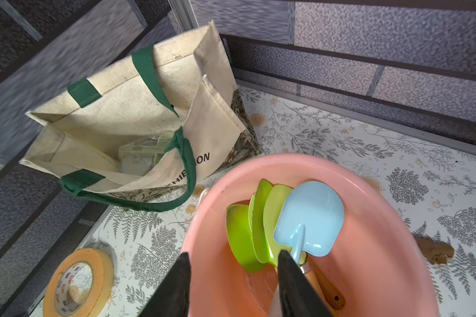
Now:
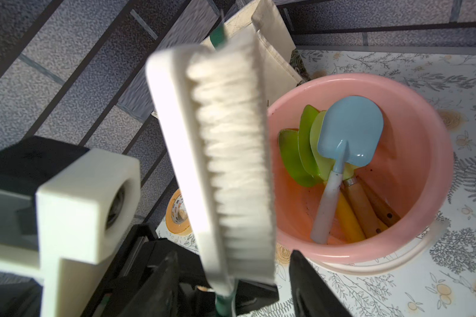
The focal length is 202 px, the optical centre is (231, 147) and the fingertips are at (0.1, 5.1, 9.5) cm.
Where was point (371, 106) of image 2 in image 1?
[333, 195]
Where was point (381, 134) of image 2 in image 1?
[341, 227]
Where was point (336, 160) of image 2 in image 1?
[293, 248]
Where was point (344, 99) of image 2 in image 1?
[305, 183]
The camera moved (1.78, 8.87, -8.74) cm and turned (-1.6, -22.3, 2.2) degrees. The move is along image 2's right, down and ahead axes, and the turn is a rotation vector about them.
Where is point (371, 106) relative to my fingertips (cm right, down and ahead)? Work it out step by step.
Same point in image 1: (333, 195)
Lens distortion: small
Corrected for the turn = (333, 195) rotated by (1.6, 22.3, -2.2) degrees = (465, 198)
Disparity in x = 465 - 371 = 94 px
Pixels from centre = 465 - 231 = 234 px
Depth = (focal length * move right - pixels from centre * move ahead) / disparity = (202 * 1.78 - 234 * (-8.74)) / 94 = (359.56 - (-2045.16)) / 94 = 2404.72 / 94 = 25.6 cm
Right of the camera ≈ 17.8 cm
Down from the camera ≈ -5.0 cm
From the fingertips = (right, down, depth) - fingertips = (17.8, -5.0, 25.6) - (0.1, 5.1, 9.5) = (17.7, -10.1, 16.1) cm
Between the fingers? no
